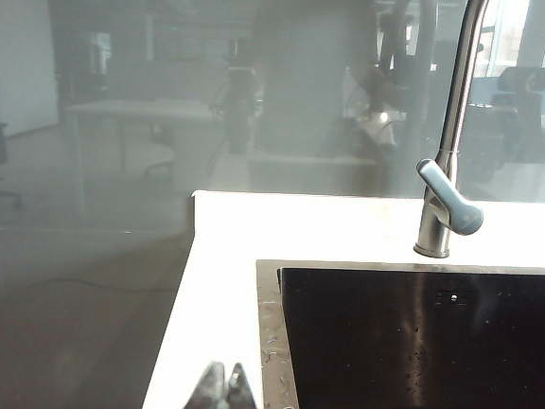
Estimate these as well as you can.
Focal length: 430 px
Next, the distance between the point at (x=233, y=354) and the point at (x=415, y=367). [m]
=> 0.307
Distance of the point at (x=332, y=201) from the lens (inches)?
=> 25.5
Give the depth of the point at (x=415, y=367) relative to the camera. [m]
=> 0.547
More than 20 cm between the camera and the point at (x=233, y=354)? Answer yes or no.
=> yes
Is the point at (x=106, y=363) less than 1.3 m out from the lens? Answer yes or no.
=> yes
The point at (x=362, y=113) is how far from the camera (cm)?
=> 62.6
